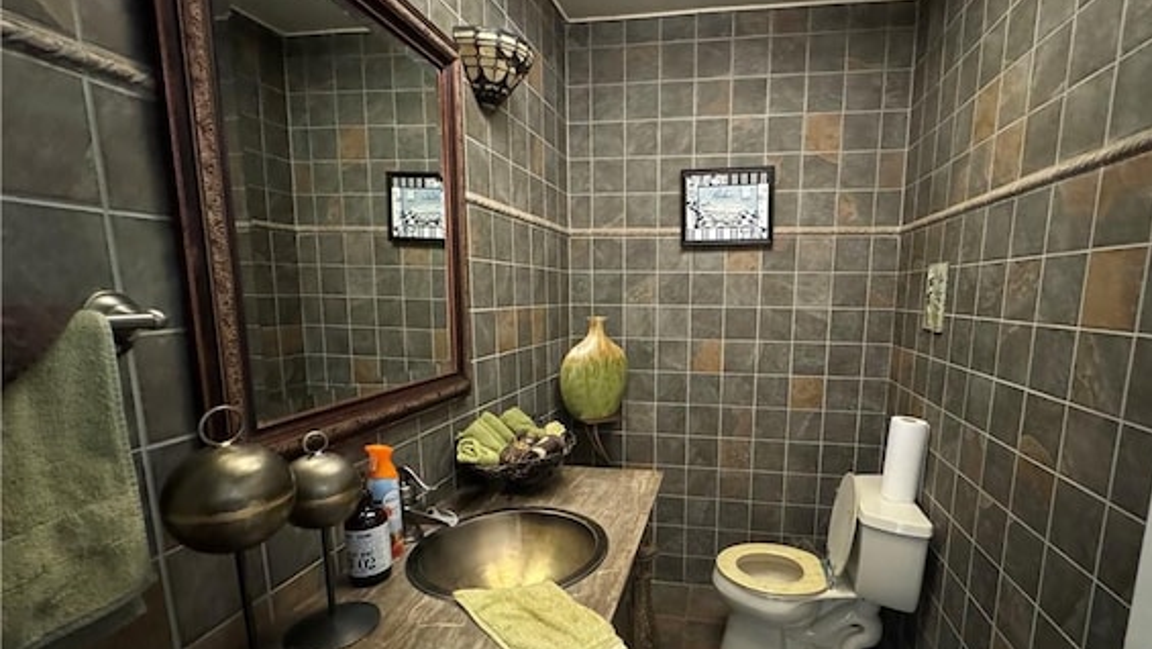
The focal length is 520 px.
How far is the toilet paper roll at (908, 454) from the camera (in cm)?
175.4
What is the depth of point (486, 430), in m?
1.46
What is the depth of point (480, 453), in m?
1.40
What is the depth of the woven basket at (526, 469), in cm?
141.9
